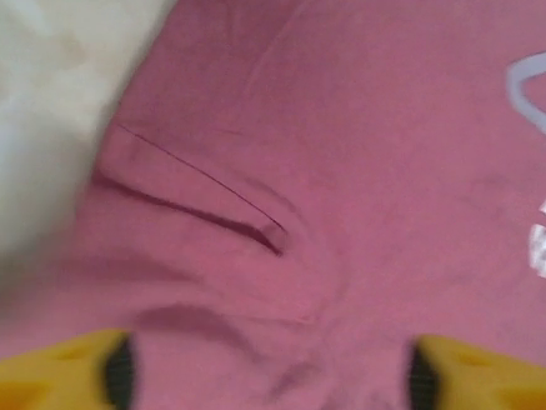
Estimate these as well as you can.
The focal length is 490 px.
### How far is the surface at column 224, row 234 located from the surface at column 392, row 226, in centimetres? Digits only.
8.7

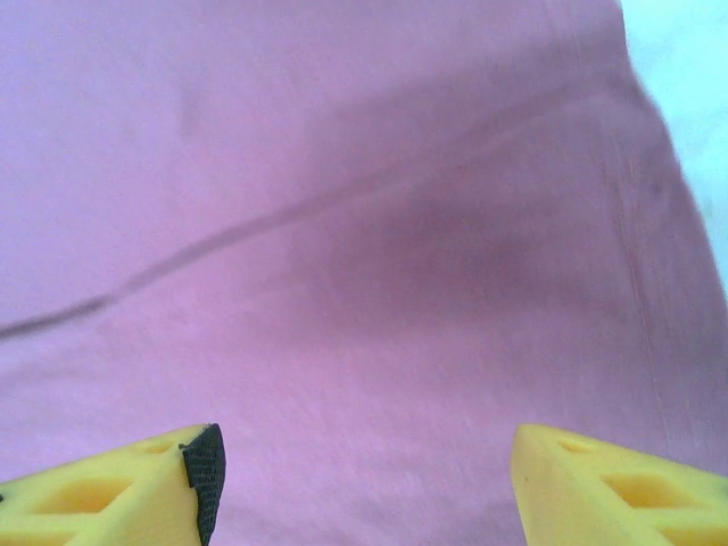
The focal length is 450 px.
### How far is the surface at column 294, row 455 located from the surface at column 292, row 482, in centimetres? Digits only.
1.0

